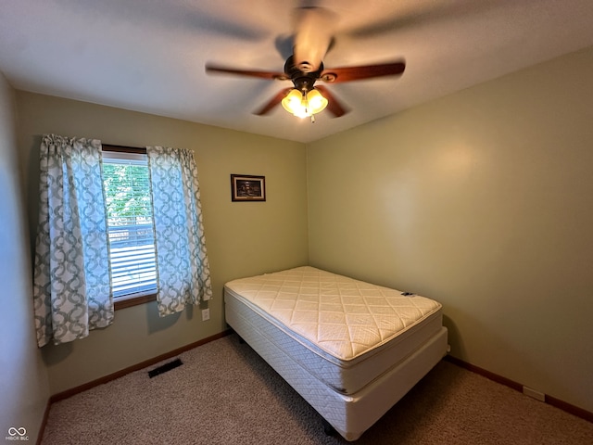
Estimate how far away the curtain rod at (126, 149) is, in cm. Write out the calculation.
Endpoints: (101, 147), (146, 151)
True size ≈ 38.6 cm
Size in pixels = sqrt((146 - 101)^2 + (151 - 147)^2) = 45 px
Focal length ≈ 240 px
Distance from the camera = focal length * true size / size in pixels = 240 * 38.6 / 45 = 205.9 cm
